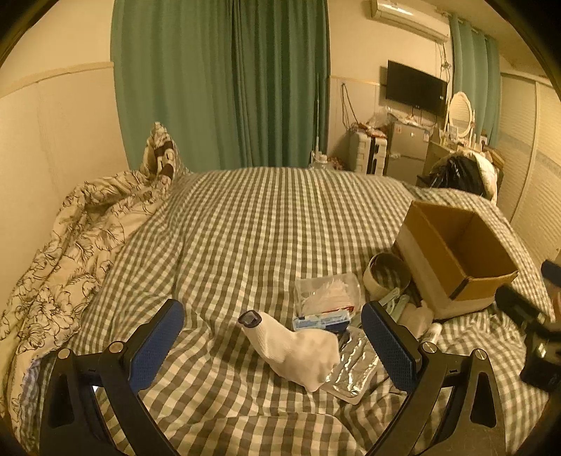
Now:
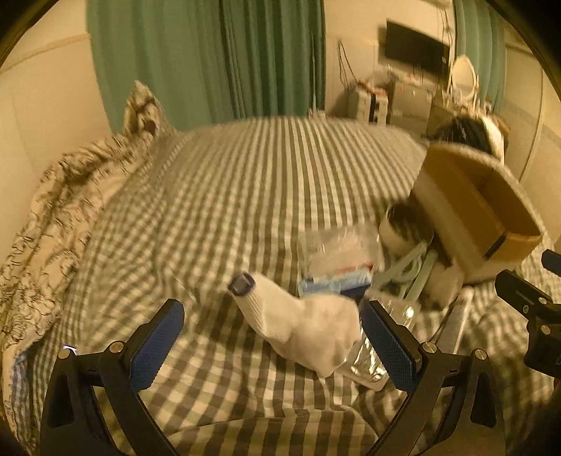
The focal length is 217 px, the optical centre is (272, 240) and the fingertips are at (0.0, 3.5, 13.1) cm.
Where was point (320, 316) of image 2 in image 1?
[309, 344]
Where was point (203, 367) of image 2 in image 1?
[218, 378]
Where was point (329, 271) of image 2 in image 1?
[318, 312]
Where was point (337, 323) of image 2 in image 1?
[322, 350]
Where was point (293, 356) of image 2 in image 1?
[287, 374]
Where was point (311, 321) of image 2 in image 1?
[302, 348]
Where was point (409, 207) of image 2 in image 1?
[392, 256]
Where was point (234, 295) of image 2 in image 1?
[243, 326]
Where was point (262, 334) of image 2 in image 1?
[264, 355]
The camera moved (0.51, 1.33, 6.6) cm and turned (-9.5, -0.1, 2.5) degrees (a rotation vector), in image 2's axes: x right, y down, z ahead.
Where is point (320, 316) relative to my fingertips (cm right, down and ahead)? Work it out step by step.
In image 1: (309, 344)
Lens distortion: too large to triangulate
Depth ≈ 17.0 cm
Right of the camera ≈ 4.1 cm
Down from the camera ≈ 6.4 cm
Offset = (right, down, depth) − fingertips = (4.1, 6.4, 17.0) − (0.0, 3.5, 13.1) = (4.1, 2.9, 3.9) cm
Between the fingers? no
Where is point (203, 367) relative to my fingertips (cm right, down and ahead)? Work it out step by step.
In image 1: (218, 378)
Lens distortion: too large to triangulate
Depth ≈ 15.2 cm
Right of the camera ≈ -5.8 cm
Down from the camera ≈ 10.7 cm
Offset = (right, down, depth) − fingertips = (-5.8, 10.7, 15.2) − (0.0, 3.5, 13.1) = (-5.8, 7.2, 2.1) cm
Between the fingers? no
